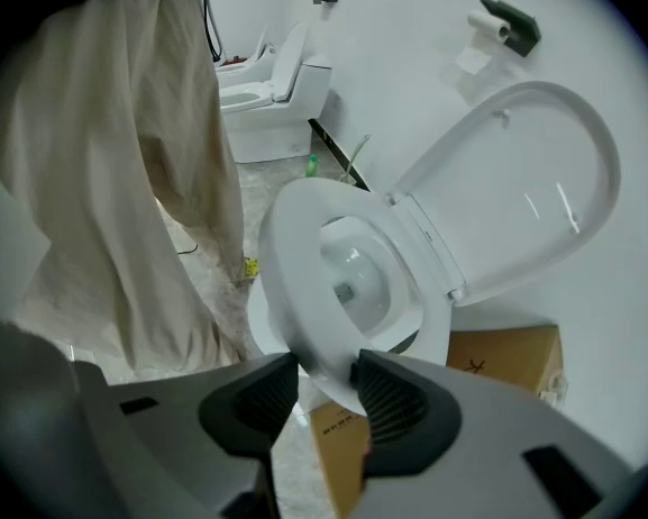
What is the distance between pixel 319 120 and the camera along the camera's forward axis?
1.147 m

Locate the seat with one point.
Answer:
[295, 265]

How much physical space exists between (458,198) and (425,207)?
9.7cm

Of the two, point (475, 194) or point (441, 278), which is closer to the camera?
point (475, 194)

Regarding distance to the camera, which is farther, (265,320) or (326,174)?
(326,174)

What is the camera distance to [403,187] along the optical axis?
0.436 m

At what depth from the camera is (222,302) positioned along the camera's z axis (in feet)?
2.301

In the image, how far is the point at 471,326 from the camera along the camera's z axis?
0.595m

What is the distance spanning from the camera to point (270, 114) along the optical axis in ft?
2.418

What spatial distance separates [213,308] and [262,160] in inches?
37.85

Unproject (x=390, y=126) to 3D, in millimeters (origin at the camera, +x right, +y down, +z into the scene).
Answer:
(308, -633, 657)

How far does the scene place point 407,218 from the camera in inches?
17.34

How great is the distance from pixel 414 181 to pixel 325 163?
2.913ft

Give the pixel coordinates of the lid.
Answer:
(531, 187)

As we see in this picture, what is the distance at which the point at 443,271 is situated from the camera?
1.310ft

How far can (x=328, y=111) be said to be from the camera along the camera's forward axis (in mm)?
1002

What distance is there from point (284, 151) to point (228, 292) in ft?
3.137

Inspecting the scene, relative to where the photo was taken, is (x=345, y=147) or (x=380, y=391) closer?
(x=380, y=391)

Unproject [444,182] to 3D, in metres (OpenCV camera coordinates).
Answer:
(0.303, -0.199, 0.357)
